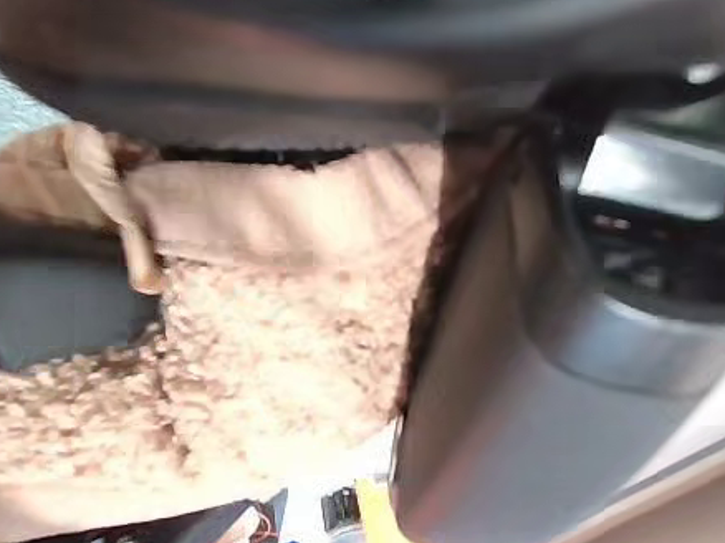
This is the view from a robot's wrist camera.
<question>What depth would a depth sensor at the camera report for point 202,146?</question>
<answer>6.8 cm</answer>
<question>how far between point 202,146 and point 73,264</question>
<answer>3.4 cm</answer>
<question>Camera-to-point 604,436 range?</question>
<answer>6.9 cm</answer>
